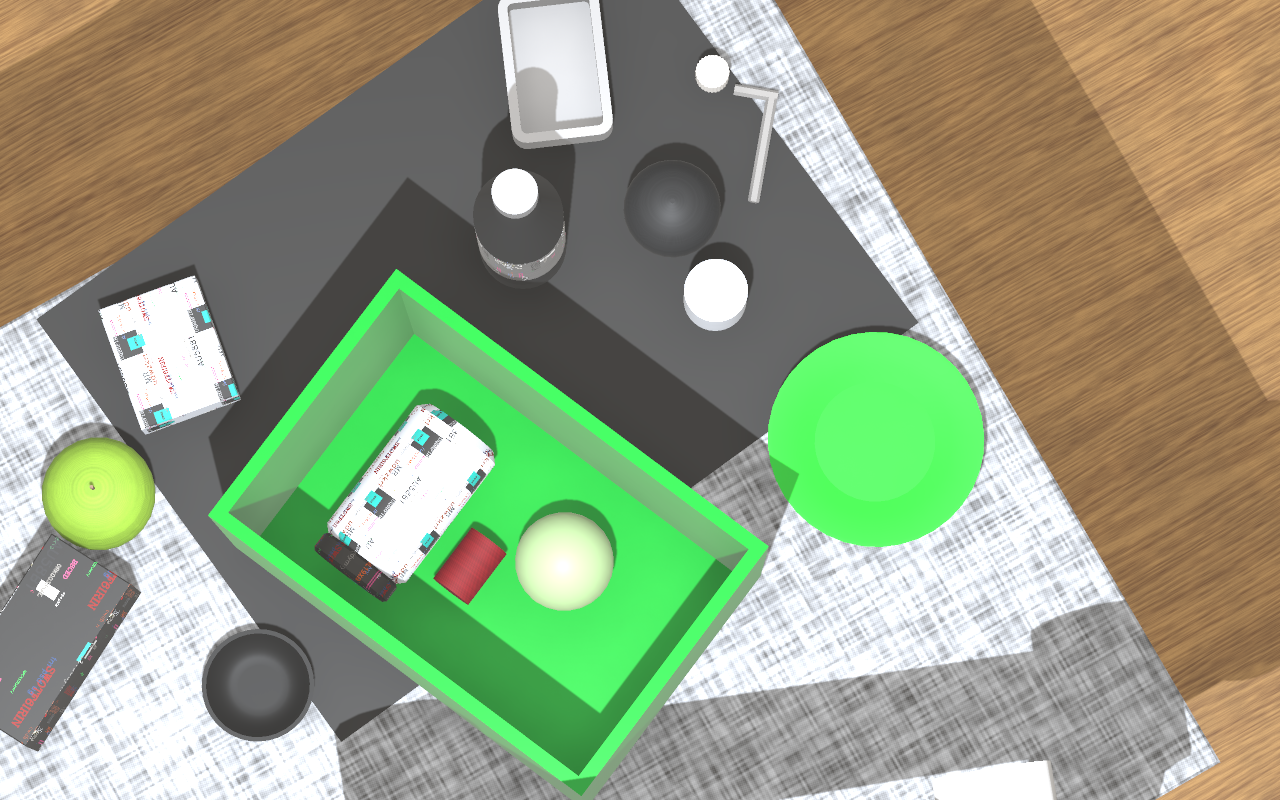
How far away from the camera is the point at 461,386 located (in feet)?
11.268

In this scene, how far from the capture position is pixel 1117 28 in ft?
14.195

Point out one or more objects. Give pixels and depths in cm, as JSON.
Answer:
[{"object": "box", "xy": [55, 636], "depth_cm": 334.9}, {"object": "bowl", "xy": [257, 685], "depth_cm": 340.8}]

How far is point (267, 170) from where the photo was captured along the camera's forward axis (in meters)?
3.456

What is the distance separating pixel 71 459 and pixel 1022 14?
1254 mm

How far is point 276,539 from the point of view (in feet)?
11.226

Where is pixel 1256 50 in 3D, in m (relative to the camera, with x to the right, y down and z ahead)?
(0.534, -0.303, 4.324)

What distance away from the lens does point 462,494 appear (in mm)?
3376

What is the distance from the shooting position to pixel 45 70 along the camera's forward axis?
4322mm

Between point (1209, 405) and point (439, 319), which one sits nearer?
point (439, 319)

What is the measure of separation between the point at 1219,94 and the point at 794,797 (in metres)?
1.132

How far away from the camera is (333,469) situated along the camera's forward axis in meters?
3.428

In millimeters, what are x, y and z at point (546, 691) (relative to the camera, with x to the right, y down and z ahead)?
(-64, 199, 3409)

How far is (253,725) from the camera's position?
3.401 meters

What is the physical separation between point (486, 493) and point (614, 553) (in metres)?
0.097

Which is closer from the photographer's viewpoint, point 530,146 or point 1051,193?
point 530,146

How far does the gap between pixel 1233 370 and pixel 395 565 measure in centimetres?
115.6

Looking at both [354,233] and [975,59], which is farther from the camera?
[975,59]
